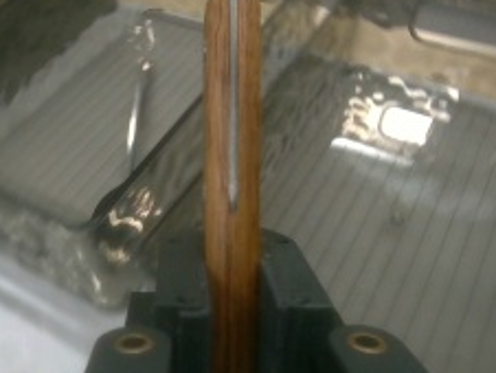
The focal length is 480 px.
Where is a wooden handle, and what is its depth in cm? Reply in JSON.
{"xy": [231, 222], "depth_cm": 8.8}
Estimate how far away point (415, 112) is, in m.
0.32
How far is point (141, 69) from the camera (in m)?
0.37
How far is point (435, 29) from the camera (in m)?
0.30
